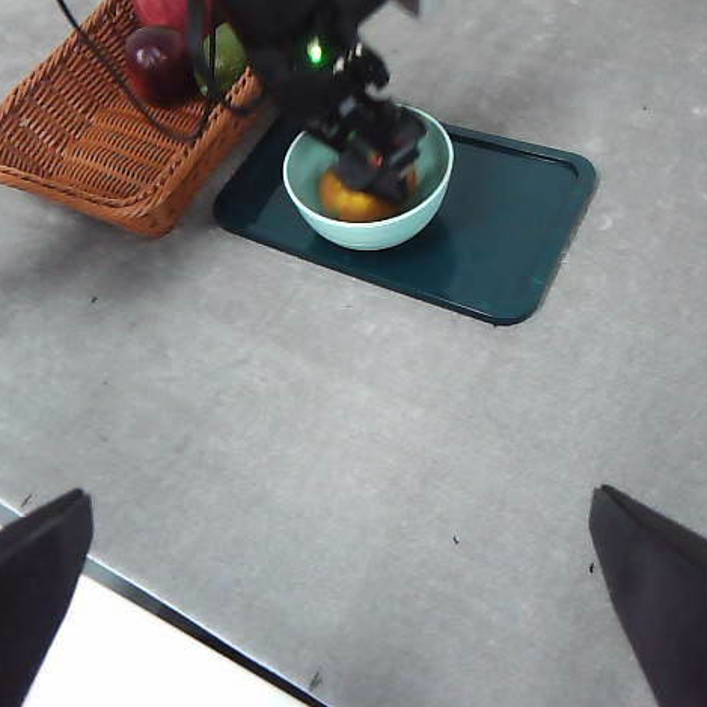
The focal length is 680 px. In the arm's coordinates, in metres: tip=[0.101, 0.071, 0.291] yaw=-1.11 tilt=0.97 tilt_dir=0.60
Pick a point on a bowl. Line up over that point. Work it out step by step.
Bowl: pixel (434, 190)
Spot straight below the gripper: (440, 701)
Error right in the picture ≈ 0.021 m
Error up in the picture ≈ 0.311 m
Picture right, in the arm's axes = (cos(yaw), sin(yaw)) = (cos(-1.11), sin(-1.11)) = (0.445, -0.896)
Picture up, in the arm's axes = (-sin(yaw), cos(yaw)) = (0.896, 0.445)
Move = error right × picture right + error up × picture up = 0.021 × (0.445, -0.896) + 0.311 × (0.896, 0.445) = (0.288, 0.120) m
Goal = tip + move = (0.101, 0.071) + (0.288, 0.120) = (0.389, 0.191) m
Distance to move = √(0.288² + 0.120²) = 0.312 m
Lined up before the move (within 0.02 m)? 0.312 ≥ 0.02, so no
